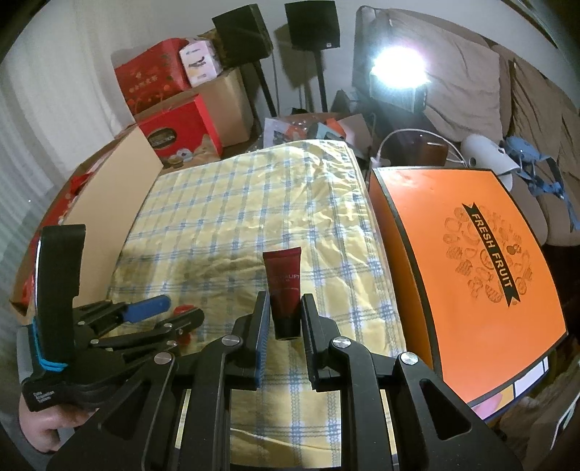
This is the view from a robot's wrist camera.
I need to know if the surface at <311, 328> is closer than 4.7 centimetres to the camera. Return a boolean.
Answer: false
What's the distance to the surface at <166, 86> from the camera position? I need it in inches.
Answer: 20.1 inches
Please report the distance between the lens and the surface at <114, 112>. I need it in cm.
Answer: 51.9 centimetres
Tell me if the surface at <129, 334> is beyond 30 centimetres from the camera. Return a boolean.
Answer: false
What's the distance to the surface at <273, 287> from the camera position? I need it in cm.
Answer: 12.7 centimetres
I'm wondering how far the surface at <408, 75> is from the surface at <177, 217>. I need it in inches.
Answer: 22.3 inches
